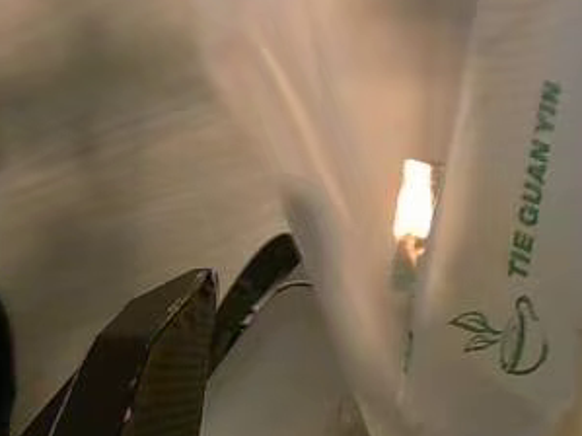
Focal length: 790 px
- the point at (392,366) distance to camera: 6.0 inches
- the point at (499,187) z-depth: 4.8 inches
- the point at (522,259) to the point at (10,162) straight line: 22.1 inches
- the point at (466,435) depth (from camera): 5.1 inches
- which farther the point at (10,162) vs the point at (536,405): the point at (10,162)
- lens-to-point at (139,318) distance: 3.8 inches
